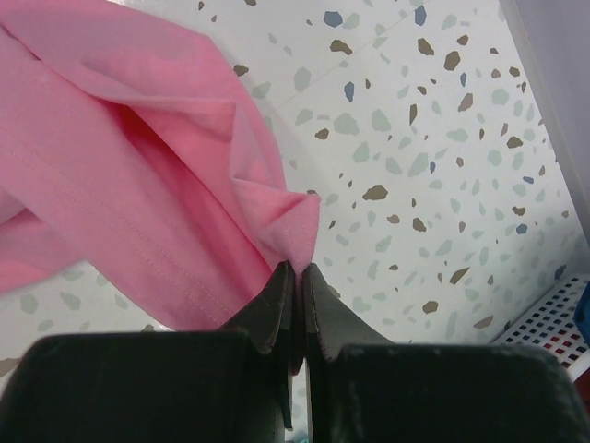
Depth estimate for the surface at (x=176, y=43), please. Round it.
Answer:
9 inches.
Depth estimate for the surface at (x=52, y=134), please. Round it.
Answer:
7 inches.
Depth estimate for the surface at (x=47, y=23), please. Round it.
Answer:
8 inches.
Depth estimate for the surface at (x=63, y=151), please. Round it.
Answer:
7 inches.
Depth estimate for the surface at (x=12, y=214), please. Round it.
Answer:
9 inches.
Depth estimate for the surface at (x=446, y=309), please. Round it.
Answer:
15 inches.
